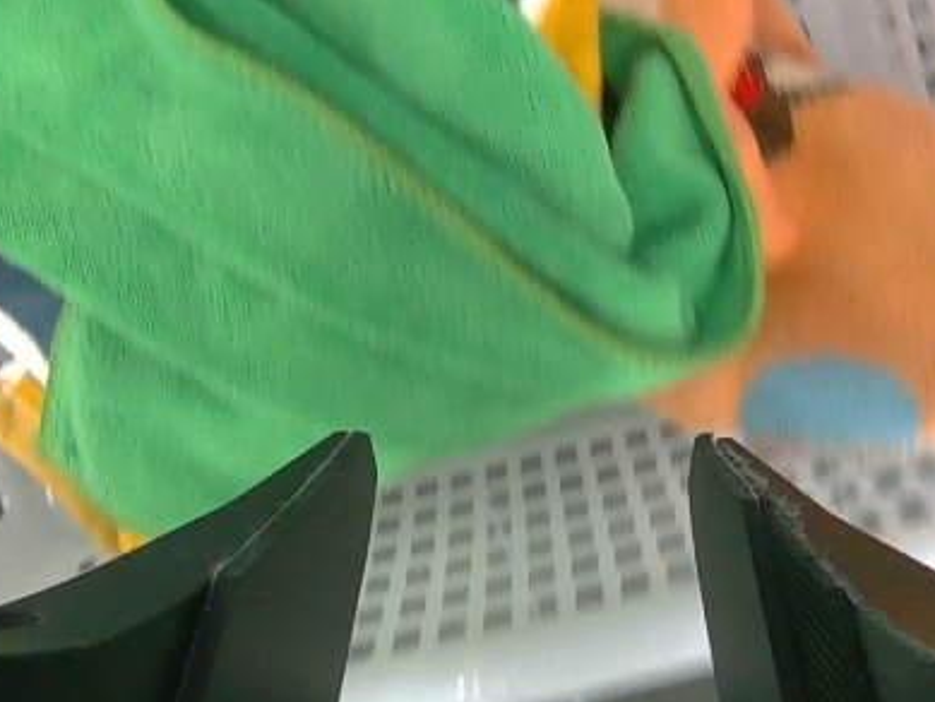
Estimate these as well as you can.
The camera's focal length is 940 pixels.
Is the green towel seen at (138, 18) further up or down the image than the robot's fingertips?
Up
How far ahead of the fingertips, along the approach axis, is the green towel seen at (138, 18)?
8.2 cm
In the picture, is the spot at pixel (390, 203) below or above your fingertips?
Above
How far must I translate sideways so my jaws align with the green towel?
Left: 7.7 cm
